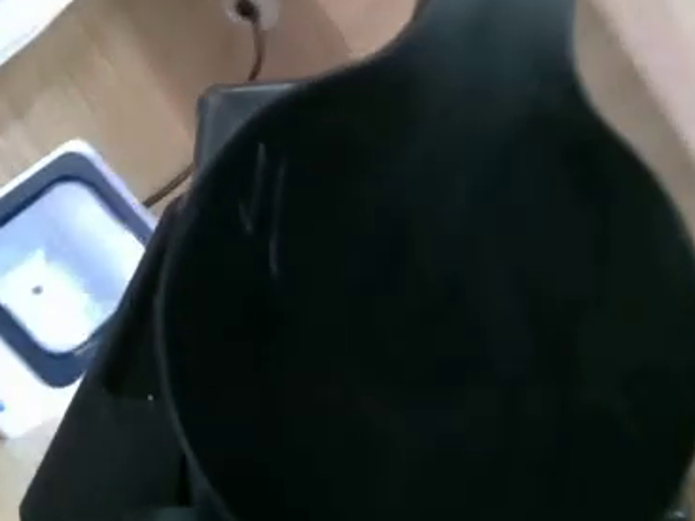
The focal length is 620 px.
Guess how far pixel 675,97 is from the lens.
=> ~32.6cm
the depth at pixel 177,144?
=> ~40.2cm
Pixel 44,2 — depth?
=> ~28.7cm
